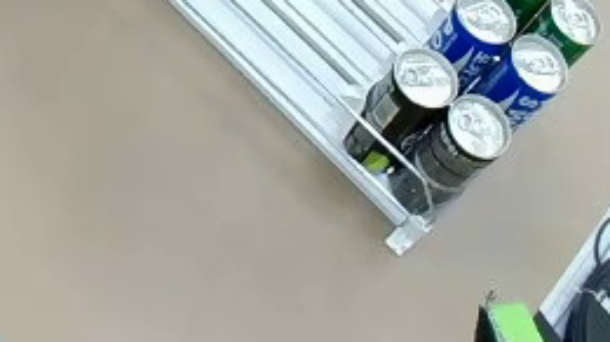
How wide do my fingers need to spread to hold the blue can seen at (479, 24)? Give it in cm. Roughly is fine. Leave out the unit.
6
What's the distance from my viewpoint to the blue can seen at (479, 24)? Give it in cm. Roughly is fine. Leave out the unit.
62
